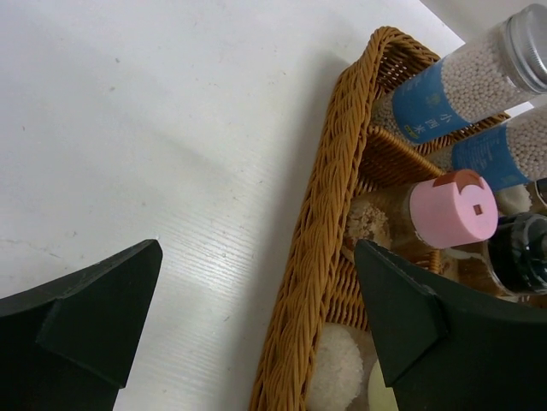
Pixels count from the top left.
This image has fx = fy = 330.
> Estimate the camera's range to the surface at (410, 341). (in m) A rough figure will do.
approx. 0.09 m
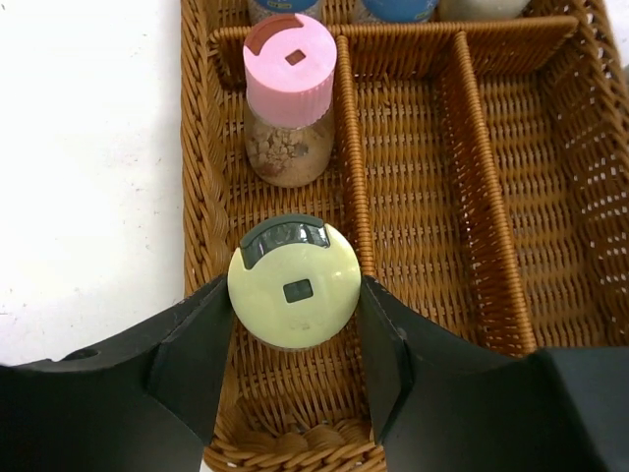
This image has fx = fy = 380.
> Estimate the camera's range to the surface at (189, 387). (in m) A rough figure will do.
approx. 0.09 m
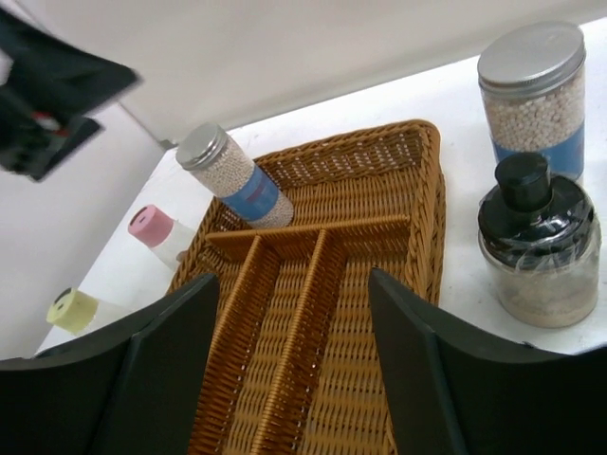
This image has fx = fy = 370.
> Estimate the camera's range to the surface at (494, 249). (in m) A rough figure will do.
approx. 0.22 m
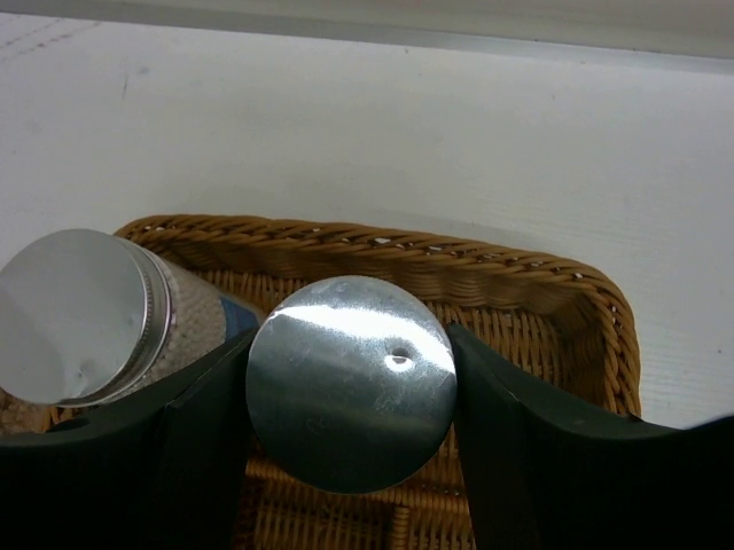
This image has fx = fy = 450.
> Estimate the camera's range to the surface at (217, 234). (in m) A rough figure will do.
approx. 0.25 m
